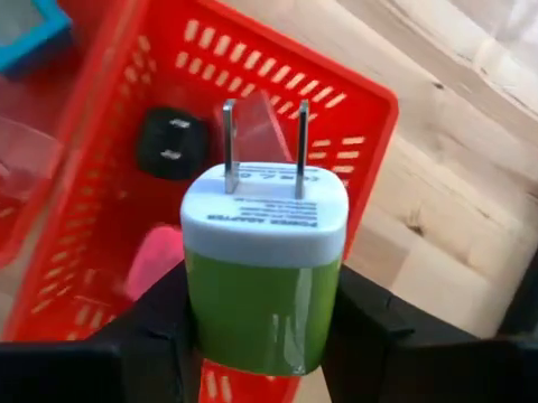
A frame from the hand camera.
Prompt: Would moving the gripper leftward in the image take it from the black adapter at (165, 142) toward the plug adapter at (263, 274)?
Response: no

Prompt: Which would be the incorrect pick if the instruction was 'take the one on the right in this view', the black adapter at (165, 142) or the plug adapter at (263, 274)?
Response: the black adapter

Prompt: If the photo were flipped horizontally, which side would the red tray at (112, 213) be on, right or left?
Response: right

